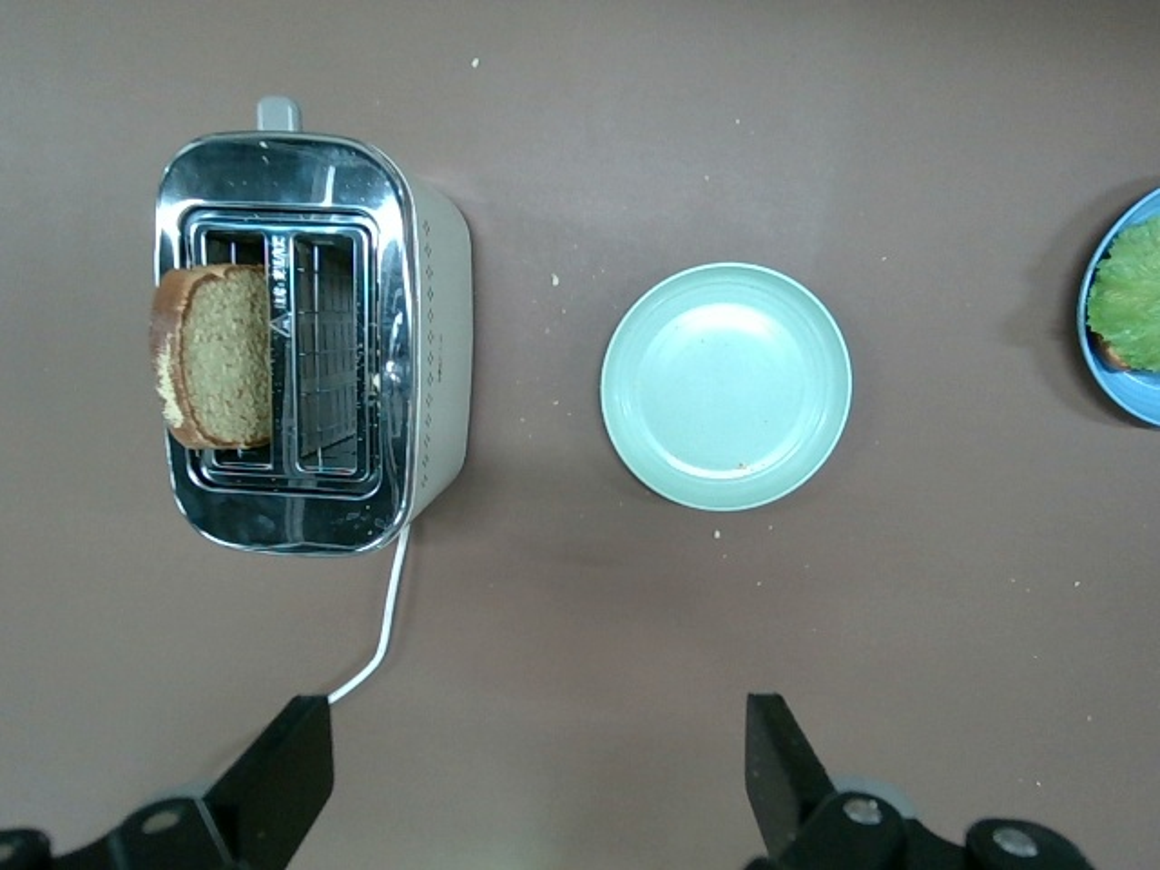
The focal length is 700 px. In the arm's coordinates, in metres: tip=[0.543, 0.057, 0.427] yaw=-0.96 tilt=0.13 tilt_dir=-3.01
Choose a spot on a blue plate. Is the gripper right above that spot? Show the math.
Blue plate: at (727, 381)
Going straight down, the gripper lands at: (602, 418)
Error right in the image: about 0.102 m
Error up in the image: about 0.027 m
Image right, in the arm's axes = (cos(yaw), sin(yaw)) = (cos(-0.96), sin(-0.96)) = (0.574, -0.819)
Image up, in the arm's axes = (-sin(yaw), cos(yaw)) = (0.819, 0.574)
Move = error right * image right + error up * image up = 0.102 * (0.574, -0.819) + 0.027 * (0.819, 0.574) = (0.081, -0.068) m
Goal = tip + move = (0.543, 0.057) + (0.081, -0.068) = (0.624, -0.011) m
Distance to move = sqrt(0.081^2 + (-0.068)^2) = 0.106 m
Lined up (within 0.02 m)? 0.106 >= 0.02, so no
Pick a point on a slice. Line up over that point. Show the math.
Slice: at (211, 309)
Going straight down, the gripper lands at: (602, 418)
Error right in the image: about -0.206 m
Error up in the image: about 0.093 m
Image right, in the arm's axes = (cos(yaw), sin(yaw)) = (cos(-0.96), sin(-0.96)) = (0.574, -0.819)
Image up, in the arm's axes = (-sin(yaw), cos(yaw)) = (0.819, 0.574)
Move = error right * image right + error up * image up = -0.206 * (0.574, -0.819) + 0.093 * (0.819, 0.574) = (-0.042, 0.222) m
Goal = tip + move = (0.543, 0.057) + (-0.042, 0.222) = (0.501, 0.279) m
Distance to move = sqrt((-0.042)^2 + 0.222^2) = 0.226 m
Already lined up (within 0.02 m)? 0.226 >= 0.02, so no
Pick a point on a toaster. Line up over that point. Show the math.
Toaster: at (359, 245)
Going straight down, the gripper lands at: (602, 418)
Error right in the image: about -0.130 m
Error up in the image: about 0.126 m
Image right, in the arm's axes = (cos(yaw), sin(yaw)) = (cos(-0.96), sin(-0.96)) = (0.574, -0.819)
Image up, in the arm's axes = (-sin(yaw), cos(yaw)) = (0.819, 0.574)
Move = error right * image right + error up * image up = -0.130 * (0.574, -0.819) + 0.126 * (0.819, 0.574) = (0.029, 0.179) m
Goal = tip + move = (0.543, 0.057) + (0.029, 0.179) = (0.572, 0.236) m
Distance to move = sqrt(0.029^2 + 0.179^2) = 0.181 m
Already lined up (within 0.02 m)? 0.181 >= 0.02, so no
